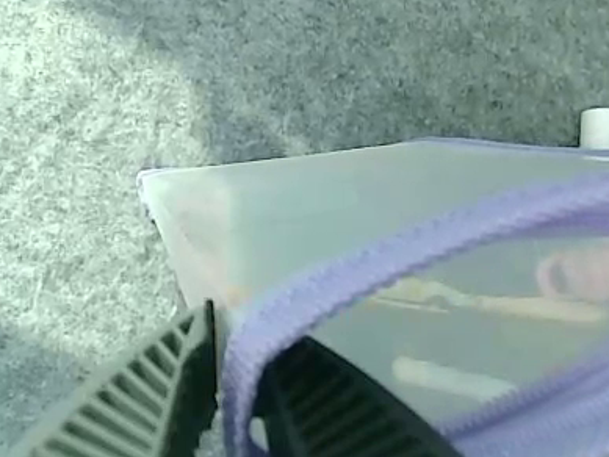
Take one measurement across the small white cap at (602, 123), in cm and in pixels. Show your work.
True size: about 1.9 cm
Edge pixels: (602, 108), (602, 149)
Apparent size = 149 - 108 = 41 px
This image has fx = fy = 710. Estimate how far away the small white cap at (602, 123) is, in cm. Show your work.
Depth = focal length * true size / apparent size = 710 * 1.9 / 41 = 32.9 cm
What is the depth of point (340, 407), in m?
0.106
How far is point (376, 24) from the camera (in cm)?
33.1
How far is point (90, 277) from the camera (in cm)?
28.7
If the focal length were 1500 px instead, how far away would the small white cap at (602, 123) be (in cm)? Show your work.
Depth = focal length * true size / apparent size = 1500 * 1.9 / 41 = 69.5 cm
